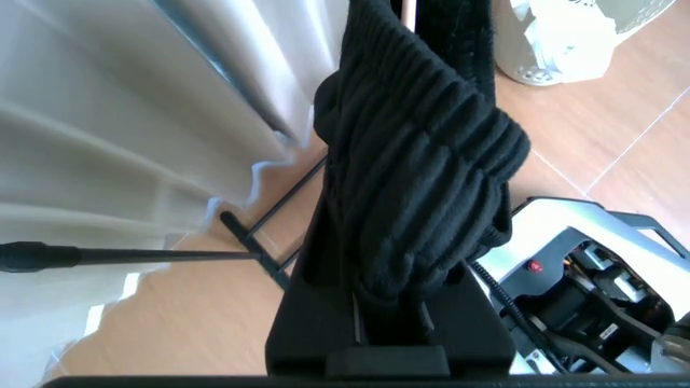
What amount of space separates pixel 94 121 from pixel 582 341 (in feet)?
3.557

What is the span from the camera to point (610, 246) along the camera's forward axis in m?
0.852

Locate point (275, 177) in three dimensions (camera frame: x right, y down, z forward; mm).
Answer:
(-244, -62, 1271)

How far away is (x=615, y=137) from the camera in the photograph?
3.666 feet

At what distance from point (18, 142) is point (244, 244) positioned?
766 mm

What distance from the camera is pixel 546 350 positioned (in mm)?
855

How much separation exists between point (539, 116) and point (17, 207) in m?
1.340

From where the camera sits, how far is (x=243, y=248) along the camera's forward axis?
48.22 inches

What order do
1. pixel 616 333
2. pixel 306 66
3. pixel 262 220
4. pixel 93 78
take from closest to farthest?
pixel 93 78
pixel 616 333
pixel 306 66
pixel 262 220

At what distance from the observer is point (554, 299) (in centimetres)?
88.6

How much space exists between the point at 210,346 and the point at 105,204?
66.7 centimetres

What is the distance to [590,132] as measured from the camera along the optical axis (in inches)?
44.38

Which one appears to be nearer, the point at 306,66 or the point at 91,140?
the point at 91,140

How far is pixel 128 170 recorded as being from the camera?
720mm

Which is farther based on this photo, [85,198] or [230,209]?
[230,209]

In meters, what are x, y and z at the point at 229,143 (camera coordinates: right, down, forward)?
(-0.336, -0.149, 1.034)

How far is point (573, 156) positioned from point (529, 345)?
623 millimetres

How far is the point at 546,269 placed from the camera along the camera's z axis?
86.9 centimetres

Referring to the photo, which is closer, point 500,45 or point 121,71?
point 121,71

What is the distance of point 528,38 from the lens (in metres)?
0.869

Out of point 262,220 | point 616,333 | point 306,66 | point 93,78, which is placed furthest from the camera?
point 262,220

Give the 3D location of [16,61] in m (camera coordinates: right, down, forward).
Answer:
(-0.411, -0.167, 0.440)

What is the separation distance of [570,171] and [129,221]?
1279mm
